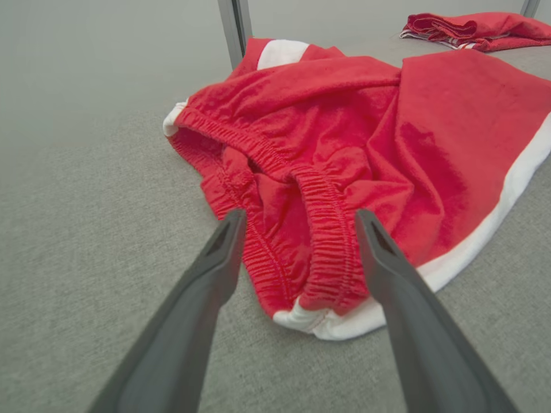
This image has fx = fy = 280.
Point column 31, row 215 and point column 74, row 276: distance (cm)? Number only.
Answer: 8.3
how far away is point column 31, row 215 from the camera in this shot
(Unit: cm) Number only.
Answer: 22.0
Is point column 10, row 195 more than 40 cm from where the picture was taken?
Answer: No
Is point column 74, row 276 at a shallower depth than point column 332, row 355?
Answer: No
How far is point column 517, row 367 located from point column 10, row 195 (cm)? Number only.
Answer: 35.7
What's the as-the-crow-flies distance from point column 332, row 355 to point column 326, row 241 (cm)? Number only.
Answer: 5.5
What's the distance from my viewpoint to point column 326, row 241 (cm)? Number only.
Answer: 12.0
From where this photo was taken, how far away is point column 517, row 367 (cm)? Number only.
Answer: 11.5
